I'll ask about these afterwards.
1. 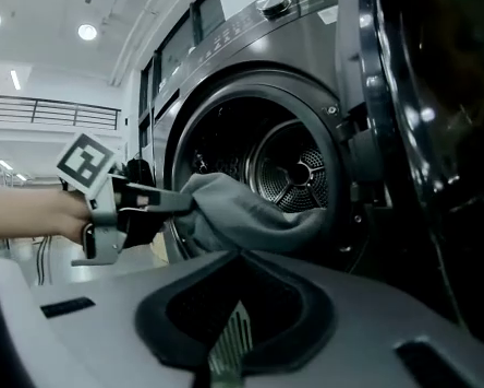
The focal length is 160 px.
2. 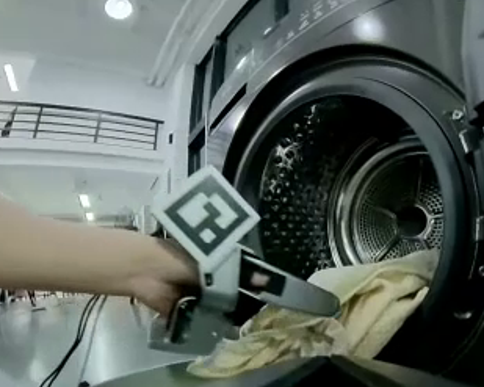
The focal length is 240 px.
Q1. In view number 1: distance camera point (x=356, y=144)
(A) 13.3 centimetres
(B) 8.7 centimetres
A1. (A) 13.3 centimetres

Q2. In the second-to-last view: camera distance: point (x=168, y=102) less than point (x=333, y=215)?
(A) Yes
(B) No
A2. (B) No

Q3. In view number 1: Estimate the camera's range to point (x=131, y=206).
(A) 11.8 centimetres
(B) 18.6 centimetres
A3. (B) 18.6 centimetres

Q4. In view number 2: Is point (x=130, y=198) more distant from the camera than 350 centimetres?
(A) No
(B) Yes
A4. (B) Yes

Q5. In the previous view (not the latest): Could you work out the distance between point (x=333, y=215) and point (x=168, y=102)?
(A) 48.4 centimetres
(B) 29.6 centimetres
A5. (A) 48.4 centimetres

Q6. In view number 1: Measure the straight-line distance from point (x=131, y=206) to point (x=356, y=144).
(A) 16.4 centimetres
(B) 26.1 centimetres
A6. (B) 26.1 centimetres

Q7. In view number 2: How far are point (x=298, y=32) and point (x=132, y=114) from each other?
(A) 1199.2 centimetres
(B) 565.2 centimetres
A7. (B) 565.2 centimetres

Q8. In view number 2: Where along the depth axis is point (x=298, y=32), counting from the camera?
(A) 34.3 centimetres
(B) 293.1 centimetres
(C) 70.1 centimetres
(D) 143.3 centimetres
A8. (A) 34.3 centimetres

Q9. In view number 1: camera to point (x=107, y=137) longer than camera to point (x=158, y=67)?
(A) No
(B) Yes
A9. (B) Yes

